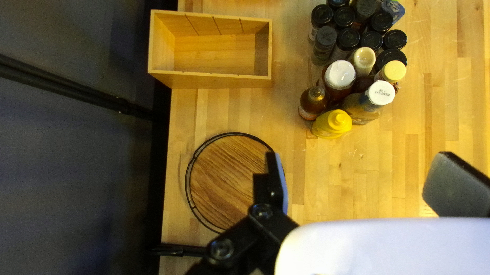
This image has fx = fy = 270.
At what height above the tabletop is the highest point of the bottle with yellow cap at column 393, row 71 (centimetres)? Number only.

20.5

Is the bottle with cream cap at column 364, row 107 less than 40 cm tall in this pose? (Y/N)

Y.

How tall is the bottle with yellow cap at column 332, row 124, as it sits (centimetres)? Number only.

14.1

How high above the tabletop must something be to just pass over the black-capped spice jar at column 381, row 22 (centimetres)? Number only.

11.1

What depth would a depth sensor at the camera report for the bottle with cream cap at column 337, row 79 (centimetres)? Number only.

51.1

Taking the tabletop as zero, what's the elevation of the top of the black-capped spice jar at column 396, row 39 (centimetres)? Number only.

10.9

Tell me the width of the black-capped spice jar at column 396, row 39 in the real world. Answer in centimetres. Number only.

4.6

